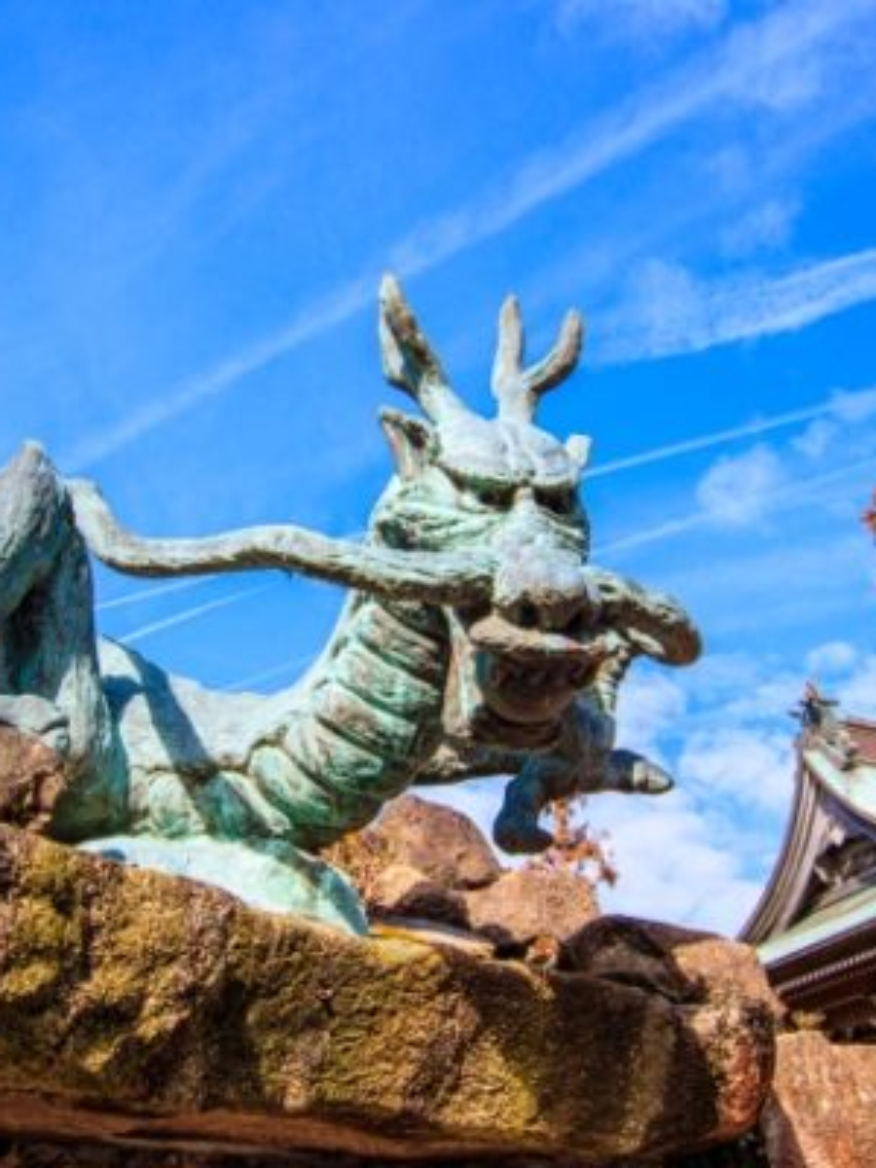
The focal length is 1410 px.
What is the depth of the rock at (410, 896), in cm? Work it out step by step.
Edge pixels: (363, 895), (466, 905)
Physical span ≈ 32.6 cm
Span in pixels = √((466 - 363)² + (905 - 895)²) = 103 px
Depth = focal length · physical span / span in pixels = 1410 · 32.6 / 103 = 446.3 cm
